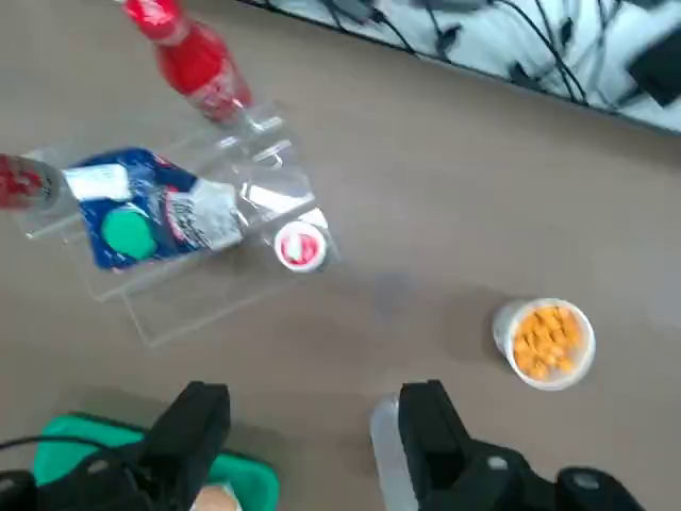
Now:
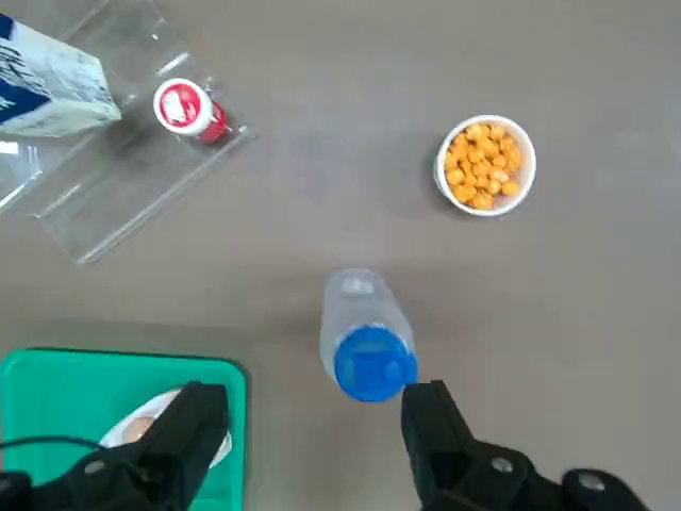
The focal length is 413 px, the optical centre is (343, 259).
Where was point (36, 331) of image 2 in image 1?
[88, 399]
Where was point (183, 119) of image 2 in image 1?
[299, 259]
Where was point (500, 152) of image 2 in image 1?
[562, 331]
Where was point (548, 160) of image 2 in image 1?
[596, 336]
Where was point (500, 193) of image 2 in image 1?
[556, 368]
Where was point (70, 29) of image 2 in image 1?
[200, 137]
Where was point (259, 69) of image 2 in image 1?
[359, 206]
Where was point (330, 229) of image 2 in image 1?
[390, 359]
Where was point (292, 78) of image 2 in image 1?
[386, 220]
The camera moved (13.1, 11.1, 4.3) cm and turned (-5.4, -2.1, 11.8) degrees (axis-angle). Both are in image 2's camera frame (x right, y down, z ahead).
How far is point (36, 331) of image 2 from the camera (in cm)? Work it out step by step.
Same point in image 1: (88, 399)
Lens distortion: small
Without the rotation = (88, 399) rotated by (5.4, 2.1, -11.8) degrees = (144, 399)
Parallax in x = 144 - 36 = 108 px
Pixels from centre = 144 - 343 = -199 px
Depth = (focal length × move right - pixels from centre × move ahead) / parallax = (413 × 13.1 - (-199) × 4.3) / 108 = (5410.3 - (-855.7)) / 108 = 6266 / 108 = 58.0 cm
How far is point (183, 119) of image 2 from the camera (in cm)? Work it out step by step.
Same point in image 1: (299, 259)
Lens distortion: small
Without the rotation = (299, 259) rotated by (5.4, 2.1, -11.8) degrees = (311, 228)
Parallax in x = 311 - 183 = 128 px
Pixels from centre = 311 - 343 = -32 px
Depth = (focal length × move right - pixels from centre × move ahead) / parallax = (413 × 13.1 - (-32) × 4.3) / 128 = (5410.3 - (-137.6)) / 128 = 5547.9 / 128 = 43.3 cm
